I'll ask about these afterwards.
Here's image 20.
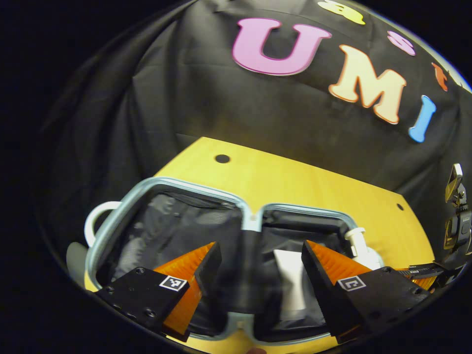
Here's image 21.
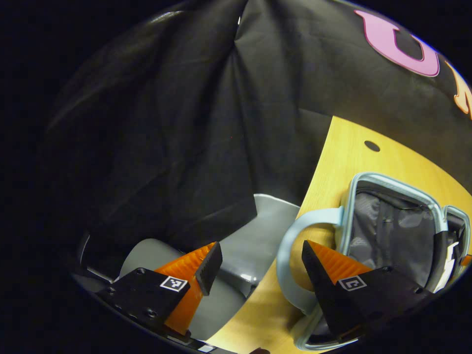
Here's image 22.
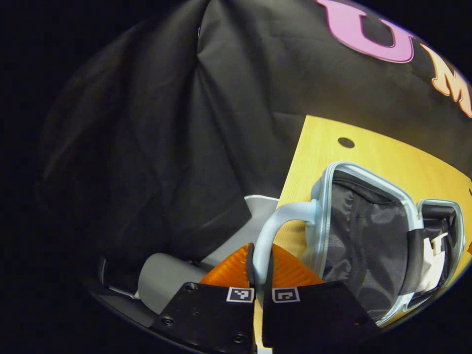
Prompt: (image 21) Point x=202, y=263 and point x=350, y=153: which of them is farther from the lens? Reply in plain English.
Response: Between point x=202, y=263 and point x=350, y=153, the greater distance from the camera belongs to point x=350, y=153.

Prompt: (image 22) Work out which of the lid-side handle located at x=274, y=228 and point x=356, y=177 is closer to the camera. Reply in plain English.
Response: Of the lid-side handle located at x=274, y=228 and point x=356, y=177, the shallower in depth is the lid-side handle located at x=274, y=228.

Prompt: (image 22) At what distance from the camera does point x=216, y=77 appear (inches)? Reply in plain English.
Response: The estimated depth of point x=216, y=77 from the camera is 18.7 in.

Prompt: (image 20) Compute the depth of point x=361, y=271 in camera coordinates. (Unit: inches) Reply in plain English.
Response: Point x=361, y=271 is at a depth of 2.2 in.

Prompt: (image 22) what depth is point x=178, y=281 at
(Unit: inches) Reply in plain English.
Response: The estimated depth of point x=178, y=281 from the camera is 14.5 in.

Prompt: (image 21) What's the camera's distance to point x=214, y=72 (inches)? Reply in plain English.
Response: Looking through the camera, point x=214, y=72 is about 15.5 in away.

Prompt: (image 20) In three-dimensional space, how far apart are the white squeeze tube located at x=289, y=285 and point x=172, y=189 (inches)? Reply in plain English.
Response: A string stretched from the white squeeze tube located at x=289, y=285 to point x=172, y=189 would measure 11.7 in.

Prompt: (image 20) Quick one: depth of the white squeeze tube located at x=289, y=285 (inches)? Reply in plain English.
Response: The depth at the white squeeze tube located at x=289, y=285 is 7.5 in.

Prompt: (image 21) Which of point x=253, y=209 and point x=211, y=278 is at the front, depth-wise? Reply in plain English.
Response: In the comparison between point x=253, y=209 and point x=211, y=278, the closer to the camera is point x=211, y=278.

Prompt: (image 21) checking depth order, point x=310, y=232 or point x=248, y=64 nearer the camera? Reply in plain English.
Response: Of the two, point x=310, y=232 and point x=248, y=64, the one nearest the camera is point x=310, y=232.

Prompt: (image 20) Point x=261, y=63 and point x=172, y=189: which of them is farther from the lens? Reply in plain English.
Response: In terms of distance to the camera, between point x=261, y=63 and point x=172, y=189 the larger belongs to point x=261, y=63.

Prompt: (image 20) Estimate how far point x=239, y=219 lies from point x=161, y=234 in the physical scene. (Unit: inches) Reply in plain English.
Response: The direct distance between point x=161, y=234 and point x=239, y=219 works out to 5.7 in.

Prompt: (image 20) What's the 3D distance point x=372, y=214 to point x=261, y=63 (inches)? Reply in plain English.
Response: distance from point x=372, y=214 to point x=261, y=63 is roughly 28.0 in

